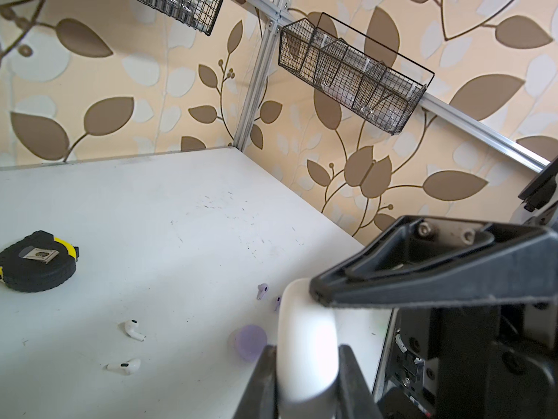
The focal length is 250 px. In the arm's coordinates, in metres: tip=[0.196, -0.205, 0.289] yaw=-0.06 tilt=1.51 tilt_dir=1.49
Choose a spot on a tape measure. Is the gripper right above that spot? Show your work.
Tape measure: pixel (33, 264)
Where the gripper would land: (305, 362)
Error right in the image ≈ -0.267 m
Error up in the image ≈ 0.185 m
Image right, in the arm's axes = (cos(yaw), sin(yaw)) = (cos(-0.06), sin(-0.06)) = (0.998, -0.060)
Image up, in the arm's axes = (-sin(yaw), cos(yaw)) = (0.060, 0.998)
Move = error right × image right + error up × image up = -0.267 × (0.998, -0.060) + 0.185 × (0.060, 0.998) = (-0.255, 0.201) m
New position = tip + move = (0.196, -0.205) + (-0.255, 0.201) = (-0.059, -0.004) m
Distance to move = √((-0.255)² + 0.201²) = 0.325 m
Lined up (within 0.02 m)? 0.325 ≥ 0.02, so no
